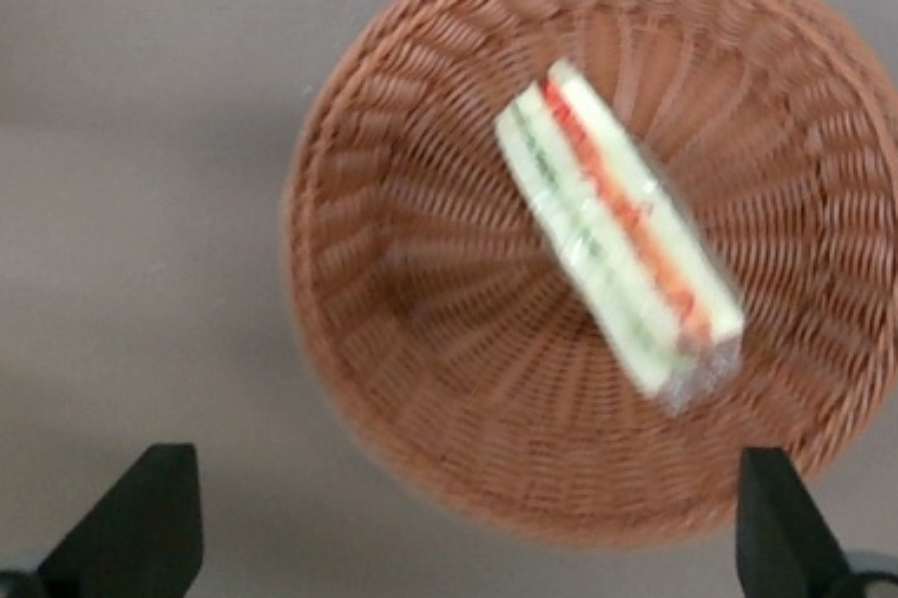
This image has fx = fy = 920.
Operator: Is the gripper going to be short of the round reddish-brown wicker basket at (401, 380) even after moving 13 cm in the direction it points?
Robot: yes
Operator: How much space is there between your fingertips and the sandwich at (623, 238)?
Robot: approx. 21 cm
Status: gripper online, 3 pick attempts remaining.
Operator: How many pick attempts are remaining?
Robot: 3 pick attempts
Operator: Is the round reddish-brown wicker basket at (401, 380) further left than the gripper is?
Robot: yes
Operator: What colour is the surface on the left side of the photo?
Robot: The surface on the left is a plain grey.
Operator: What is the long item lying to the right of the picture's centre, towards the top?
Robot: It looks like a sandwich in clear wrapping, with red-orange and green fillings.
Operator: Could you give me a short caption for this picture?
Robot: A wrapped sandwich lies in a round brown wicker basket, with two dark gripper fingers at the bottom corners.
